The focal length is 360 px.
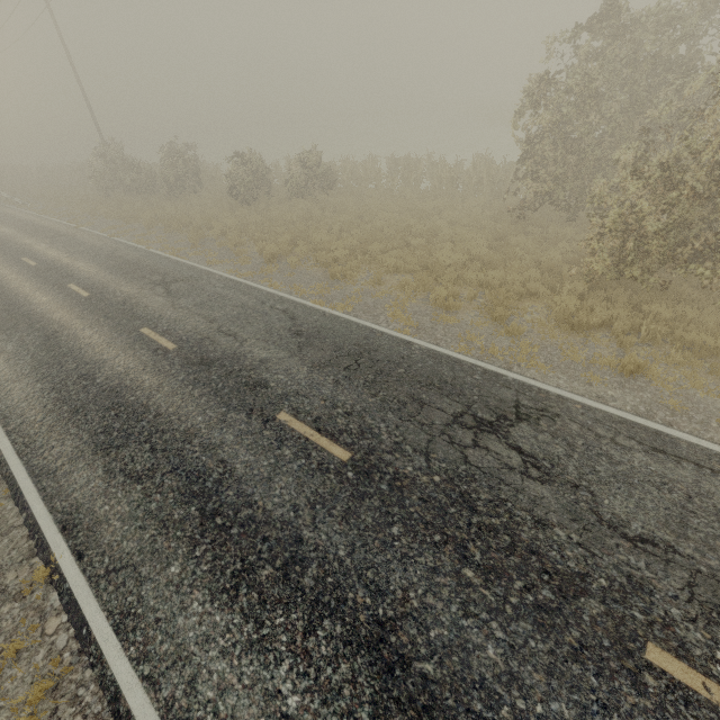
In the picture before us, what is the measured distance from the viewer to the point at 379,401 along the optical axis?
6977 millimetres

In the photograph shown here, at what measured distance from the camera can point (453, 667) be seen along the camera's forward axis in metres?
3.74

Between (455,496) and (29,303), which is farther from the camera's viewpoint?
(29,303)

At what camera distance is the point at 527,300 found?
1021 cm

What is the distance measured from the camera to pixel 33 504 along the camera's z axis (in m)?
5.91

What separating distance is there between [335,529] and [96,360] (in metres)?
7.78

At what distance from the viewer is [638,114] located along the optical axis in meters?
11.2

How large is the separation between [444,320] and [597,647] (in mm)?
7041

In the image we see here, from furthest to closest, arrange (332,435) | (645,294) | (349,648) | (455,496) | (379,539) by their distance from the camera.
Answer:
(645,294) → (332,435) → (455,496) → (379,539) → (349,648)

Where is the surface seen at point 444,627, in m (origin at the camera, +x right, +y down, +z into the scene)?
(0.95, 2.98, 4.02)

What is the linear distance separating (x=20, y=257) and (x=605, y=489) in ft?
75.6

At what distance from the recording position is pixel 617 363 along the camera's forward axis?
7.64 meters

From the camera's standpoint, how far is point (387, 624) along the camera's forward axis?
409 cm

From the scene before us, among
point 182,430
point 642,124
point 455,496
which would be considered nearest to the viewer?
point 455,496

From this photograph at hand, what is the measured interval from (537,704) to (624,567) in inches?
74.8

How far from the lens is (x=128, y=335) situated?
9820mm

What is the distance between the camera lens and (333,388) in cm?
738

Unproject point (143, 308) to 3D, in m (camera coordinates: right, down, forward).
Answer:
(-6.66, -1.58, 11.08)

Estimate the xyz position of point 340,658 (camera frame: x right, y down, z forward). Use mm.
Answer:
(-213, 3234, 3898)

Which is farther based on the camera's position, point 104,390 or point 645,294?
point 645,294

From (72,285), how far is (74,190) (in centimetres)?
2336

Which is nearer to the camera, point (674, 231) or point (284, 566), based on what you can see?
point (284, 566)

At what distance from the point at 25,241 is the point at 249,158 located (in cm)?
1240
